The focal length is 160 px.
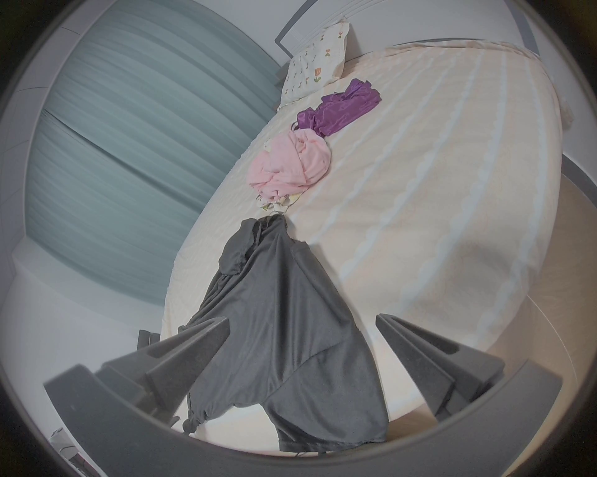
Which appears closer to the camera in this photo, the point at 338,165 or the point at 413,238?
the point at 413,238

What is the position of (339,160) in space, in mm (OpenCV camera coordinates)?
(83, -161, 302)

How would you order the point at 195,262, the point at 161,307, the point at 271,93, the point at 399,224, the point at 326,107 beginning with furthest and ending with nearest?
1. the point at 161,307
2. the point at 271,93
3. the point at 195,262
4. the point at 326,107
5. the point at 399,224

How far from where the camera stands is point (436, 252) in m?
0.13

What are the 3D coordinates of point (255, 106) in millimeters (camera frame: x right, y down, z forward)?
(-398, -1230, 1198)

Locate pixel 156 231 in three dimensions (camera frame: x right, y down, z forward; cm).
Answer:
(-153.0, -7.8, 139.4)

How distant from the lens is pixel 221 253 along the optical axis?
49.9 cm

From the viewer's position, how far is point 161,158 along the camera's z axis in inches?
42.54

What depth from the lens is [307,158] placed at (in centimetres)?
28.6

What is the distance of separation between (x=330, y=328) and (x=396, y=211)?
0.531 ft

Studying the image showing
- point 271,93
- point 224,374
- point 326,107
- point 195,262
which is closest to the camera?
point 224,374

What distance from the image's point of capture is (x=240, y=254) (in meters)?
0.35

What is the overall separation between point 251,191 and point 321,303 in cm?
49.3

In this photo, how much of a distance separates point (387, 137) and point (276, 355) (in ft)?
1.29

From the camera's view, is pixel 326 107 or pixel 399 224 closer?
pixel 399 224

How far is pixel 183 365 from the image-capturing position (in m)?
0.05

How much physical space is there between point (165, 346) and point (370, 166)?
30.9cm

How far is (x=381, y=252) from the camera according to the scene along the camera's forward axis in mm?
174

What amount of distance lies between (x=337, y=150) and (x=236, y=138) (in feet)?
4.56

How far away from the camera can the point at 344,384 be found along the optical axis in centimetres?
12.3

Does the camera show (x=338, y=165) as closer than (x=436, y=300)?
No

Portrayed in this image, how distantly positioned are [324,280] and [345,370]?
0.340 feet

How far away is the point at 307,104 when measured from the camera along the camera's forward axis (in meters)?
0.62
